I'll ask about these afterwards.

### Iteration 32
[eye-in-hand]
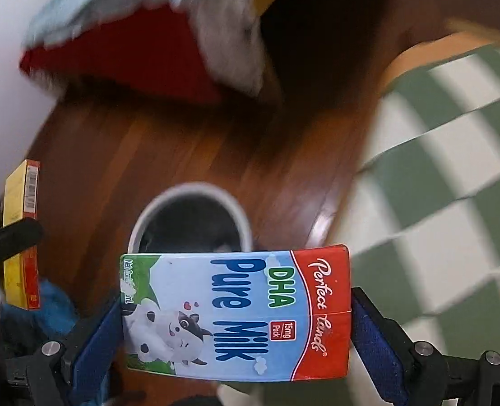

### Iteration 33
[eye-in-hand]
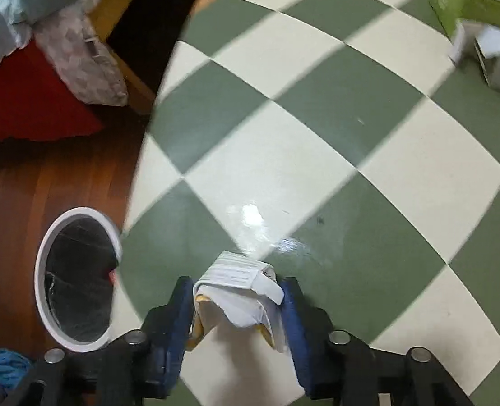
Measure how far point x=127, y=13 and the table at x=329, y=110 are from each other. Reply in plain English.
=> Just about 1.39m.
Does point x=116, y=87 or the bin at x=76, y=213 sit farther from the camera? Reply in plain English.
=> That would be point x=116, y=87.
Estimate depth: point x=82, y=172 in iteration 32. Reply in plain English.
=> Maybe 1.09m.
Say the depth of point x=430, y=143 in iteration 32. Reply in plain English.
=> About 0.22m from the camera.
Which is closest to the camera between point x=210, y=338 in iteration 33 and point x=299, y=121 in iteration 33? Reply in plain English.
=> That would be point x=210, y=338 in iteration 33.
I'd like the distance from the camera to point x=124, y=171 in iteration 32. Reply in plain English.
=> It's 0.98m away.
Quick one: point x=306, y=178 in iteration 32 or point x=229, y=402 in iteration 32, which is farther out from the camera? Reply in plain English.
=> Point x=306, y=178 in iteration 32 is the farther one.
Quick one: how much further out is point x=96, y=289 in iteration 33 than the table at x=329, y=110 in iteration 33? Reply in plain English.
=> Just about 0.35m.
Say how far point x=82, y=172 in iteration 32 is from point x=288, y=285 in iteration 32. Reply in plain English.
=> Close to 1.27m.
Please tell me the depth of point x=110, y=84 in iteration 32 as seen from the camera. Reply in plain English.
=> Somewhere near 1.28m.
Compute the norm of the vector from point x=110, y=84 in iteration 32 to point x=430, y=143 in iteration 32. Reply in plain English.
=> About 1.52m, straight-line.
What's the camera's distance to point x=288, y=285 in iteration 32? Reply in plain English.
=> Point x=288, y=285 in iteration 32 sits about 0.09m away.
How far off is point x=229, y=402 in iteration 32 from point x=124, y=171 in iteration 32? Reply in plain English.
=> Close to 0.94m.
